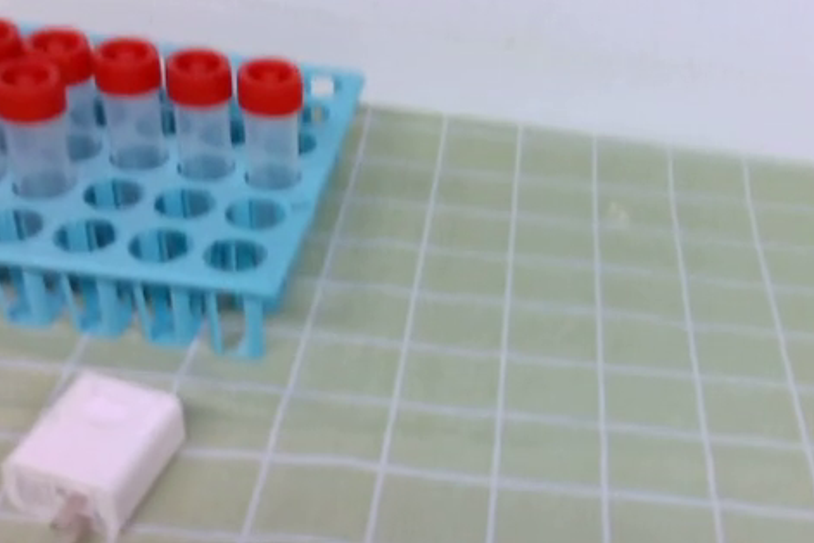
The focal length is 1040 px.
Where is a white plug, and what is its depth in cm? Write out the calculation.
Pixel: (80, 474)
Edge pixels: (47, 412), (144, 493)
Size in pixels = √((144 − 47)² + (493 − 412)²) = 126 px
Physical size ≈ 5.0 cm
Depth = focal length × physical size ÷ size in pixels = 1040 × 5.0 ÷ 126 = 41.3 cm
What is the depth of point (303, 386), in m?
0.488
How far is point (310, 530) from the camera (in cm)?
42.7
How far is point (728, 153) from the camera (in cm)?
71.3
